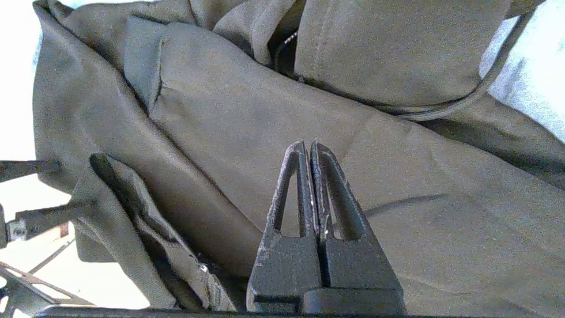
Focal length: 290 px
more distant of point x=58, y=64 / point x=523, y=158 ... point x=58, y=64
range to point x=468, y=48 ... 15.9 cm
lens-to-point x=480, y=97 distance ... 18.7 cm
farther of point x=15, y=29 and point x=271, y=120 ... point x=15, y=29
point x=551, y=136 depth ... 19.5 cm
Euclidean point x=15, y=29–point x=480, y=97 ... 53.2 cm
